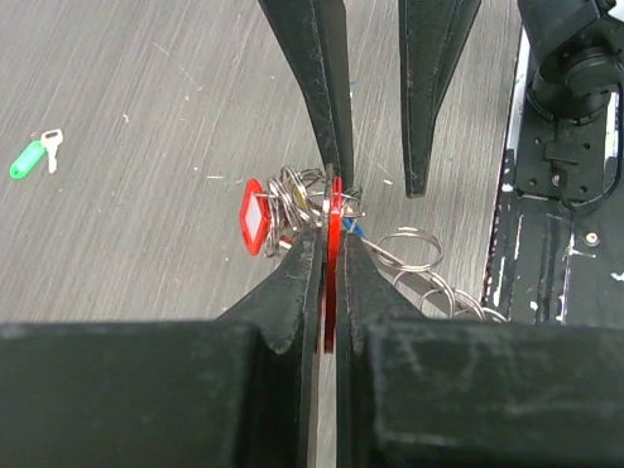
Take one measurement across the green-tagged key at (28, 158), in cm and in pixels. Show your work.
Physical size ≈ 4.7 cm
Edge pixels: (12, 177), (42, 144)
Size in pixels = sqrt((42 - 12)^2 + (177 - 144)^2) = 45 px
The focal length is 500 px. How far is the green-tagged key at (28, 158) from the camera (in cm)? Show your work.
Depth = focal length * physical size / size in pixels = 500 * 4.7 / 45 = 52.2 cm
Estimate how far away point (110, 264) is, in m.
0.478
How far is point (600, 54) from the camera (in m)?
0.331
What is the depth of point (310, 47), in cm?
13.7
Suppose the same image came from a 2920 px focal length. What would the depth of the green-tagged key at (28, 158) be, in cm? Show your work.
Depth = focal length * physical size / size in pixels = 2920 * 4.7 / 45 = 305.0 cm
